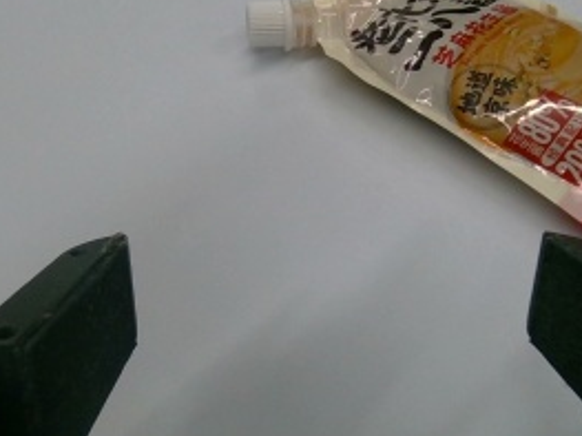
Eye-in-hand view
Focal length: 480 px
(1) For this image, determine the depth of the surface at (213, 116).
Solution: Looks like 18.8 cm.
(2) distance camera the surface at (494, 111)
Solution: I'd estimate 15.9 cm.
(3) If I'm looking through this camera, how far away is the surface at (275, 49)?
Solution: It's roughly 20.5 cm from the lens.
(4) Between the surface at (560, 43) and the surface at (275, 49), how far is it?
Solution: Just about 10.7 cm.
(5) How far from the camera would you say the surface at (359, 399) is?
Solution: Roughly 12.9 cm.
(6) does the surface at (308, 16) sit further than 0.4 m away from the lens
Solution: No.
